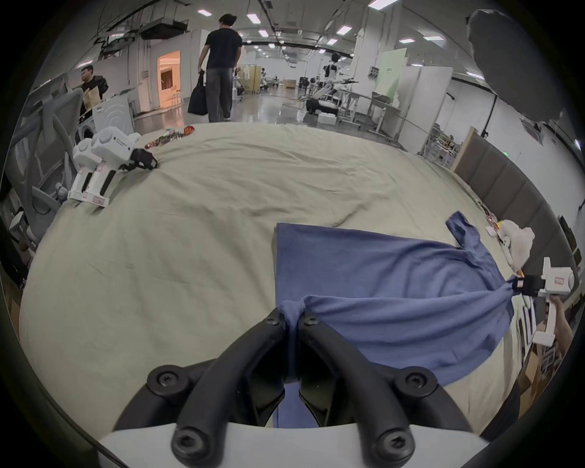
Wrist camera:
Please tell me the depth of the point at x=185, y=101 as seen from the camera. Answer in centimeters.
402.8
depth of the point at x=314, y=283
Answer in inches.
8.3
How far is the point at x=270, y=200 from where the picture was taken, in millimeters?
305
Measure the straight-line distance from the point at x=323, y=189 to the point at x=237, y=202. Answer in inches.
7.0
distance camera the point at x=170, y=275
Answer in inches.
7.4
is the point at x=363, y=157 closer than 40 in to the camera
yes
